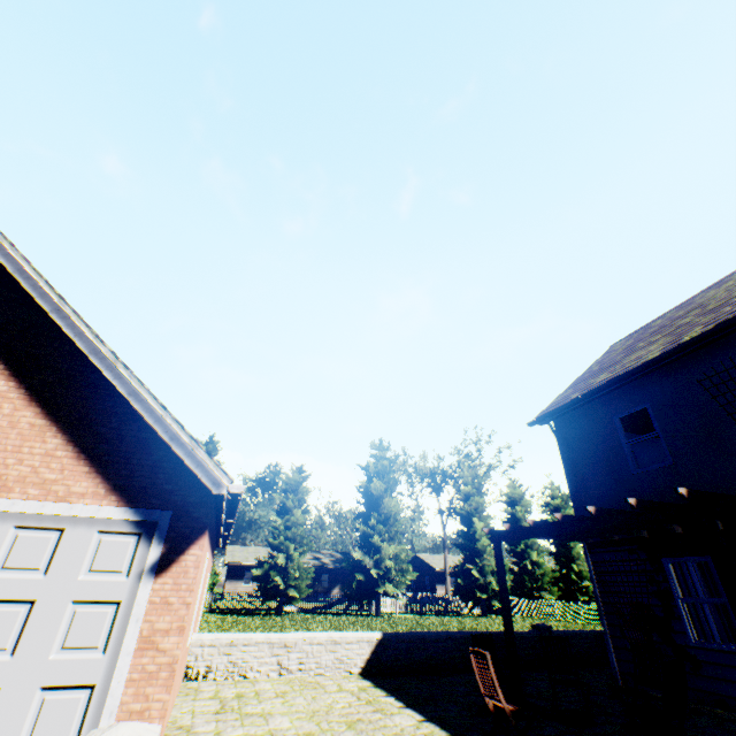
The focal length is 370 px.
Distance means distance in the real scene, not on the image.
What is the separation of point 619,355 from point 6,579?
16.0 meters

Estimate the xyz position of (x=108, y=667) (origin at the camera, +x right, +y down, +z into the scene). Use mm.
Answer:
(-3510, 4054, 4980)

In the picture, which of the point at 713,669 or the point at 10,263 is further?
the point at 713,669

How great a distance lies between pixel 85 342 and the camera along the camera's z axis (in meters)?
6.34

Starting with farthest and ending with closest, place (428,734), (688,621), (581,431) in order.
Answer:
(581,431) > (688,621) > (428,734)

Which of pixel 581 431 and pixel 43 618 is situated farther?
pixel 581 431

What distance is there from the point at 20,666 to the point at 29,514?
6.21ft

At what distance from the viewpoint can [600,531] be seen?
841 cm

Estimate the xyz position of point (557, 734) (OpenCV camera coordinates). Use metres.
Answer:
(2.88, 5.57, 5.59)

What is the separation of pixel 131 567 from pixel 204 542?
3.34ft

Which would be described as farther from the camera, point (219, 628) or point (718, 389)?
point (219, 628)

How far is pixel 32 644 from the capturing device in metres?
4.85

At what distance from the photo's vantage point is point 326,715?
612 centimetres

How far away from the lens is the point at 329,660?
355 inches

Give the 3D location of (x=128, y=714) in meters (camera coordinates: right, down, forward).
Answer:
(-3.13, 4.52, 4.80)

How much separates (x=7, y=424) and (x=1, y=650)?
3.11m

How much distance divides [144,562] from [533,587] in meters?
38.3

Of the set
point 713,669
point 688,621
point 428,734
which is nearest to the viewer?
point 428,734

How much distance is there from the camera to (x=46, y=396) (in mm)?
6211

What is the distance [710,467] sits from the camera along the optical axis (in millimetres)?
7898

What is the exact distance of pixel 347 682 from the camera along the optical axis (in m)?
8.24

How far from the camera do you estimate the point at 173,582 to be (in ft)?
18.4

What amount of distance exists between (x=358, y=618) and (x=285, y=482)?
11.1m
